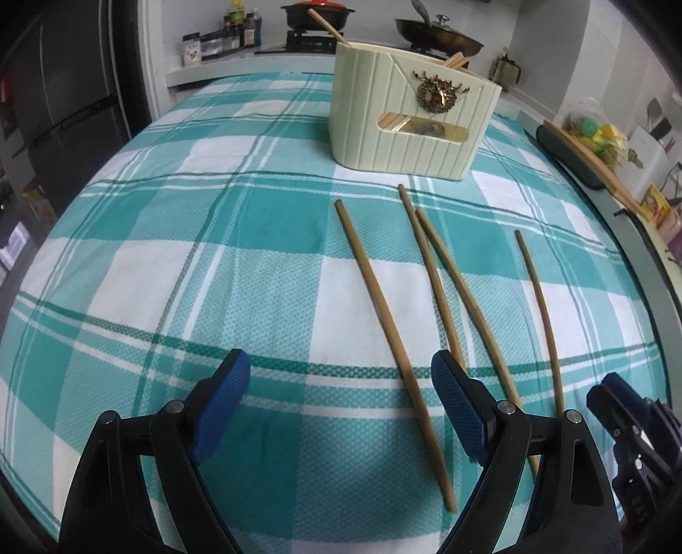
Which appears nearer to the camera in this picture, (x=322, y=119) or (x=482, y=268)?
(x=482, y=268)

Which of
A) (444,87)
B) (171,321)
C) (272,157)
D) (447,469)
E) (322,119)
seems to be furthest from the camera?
(322,119)

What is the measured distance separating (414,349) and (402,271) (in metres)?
0.055

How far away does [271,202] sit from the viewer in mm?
204

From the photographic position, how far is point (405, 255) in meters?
0.183

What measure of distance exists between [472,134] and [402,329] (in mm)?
209

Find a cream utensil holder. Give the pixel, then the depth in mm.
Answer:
[384,128], 206 mm

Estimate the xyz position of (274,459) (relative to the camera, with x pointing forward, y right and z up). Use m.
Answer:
(0.103, -0.031, -0.085)

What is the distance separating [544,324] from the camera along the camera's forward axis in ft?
0.531

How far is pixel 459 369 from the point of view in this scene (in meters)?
0.094

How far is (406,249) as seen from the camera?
0.187 metres

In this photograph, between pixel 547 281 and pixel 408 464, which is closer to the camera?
pixel 408 464

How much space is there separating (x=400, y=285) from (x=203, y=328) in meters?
0.125

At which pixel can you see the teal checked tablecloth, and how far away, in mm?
[171,256], 164 mm

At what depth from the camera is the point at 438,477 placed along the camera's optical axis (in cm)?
10.0

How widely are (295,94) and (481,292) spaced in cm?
45.7

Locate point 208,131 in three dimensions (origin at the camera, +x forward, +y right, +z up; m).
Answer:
(0.284, -0.178, 0.207)

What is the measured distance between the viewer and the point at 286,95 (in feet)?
1.262

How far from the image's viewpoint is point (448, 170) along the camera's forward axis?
246 millimetres
